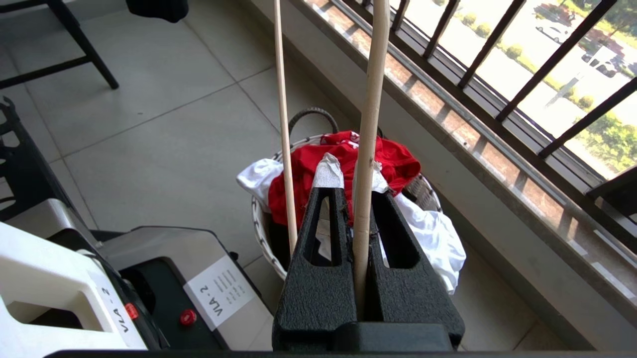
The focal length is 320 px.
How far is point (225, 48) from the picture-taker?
4.127 feet

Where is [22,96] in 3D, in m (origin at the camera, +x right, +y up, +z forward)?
(-0.976, 0.266, 1.049)

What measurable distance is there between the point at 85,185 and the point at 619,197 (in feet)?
4.32

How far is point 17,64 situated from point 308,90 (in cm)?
99.8

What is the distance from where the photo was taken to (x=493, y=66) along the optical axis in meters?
0.77

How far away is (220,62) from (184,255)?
0.85 meters

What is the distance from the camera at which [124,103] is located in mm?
1080

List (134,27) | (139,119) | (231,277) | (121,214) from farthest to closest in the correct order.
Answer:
(134,27) → (139,119) → (121,214) → (231,277)

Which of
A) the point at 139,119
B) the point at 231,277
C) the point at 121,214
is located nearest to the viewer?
the point at 231,277

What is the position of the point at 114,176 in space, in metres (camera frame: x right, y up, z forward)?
(-0.607, 0.004, 0.945)

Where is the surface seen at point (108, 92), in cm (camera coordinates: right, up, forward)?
(-72.6, 29.2, 109.4)

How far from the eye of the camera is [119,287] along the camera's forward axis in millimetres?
416

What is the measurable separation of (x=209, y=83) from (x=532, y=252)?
1115 millimetres

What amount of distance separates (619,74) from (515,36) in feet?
0.66

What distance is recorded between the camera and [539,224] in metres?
0.72

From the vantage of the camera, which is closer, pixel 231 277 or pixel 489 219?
pixel 231 277

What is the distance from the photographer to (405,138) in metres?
0.95

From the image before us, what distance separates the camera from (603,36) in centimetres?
58.1

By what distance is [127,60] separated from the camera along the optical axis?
1.18 m

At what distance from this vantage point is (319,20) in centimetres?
99.2

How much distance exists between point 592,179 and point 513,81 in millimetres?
278

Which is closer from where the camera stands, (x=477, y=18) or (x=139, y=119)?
(x=477, y=18)
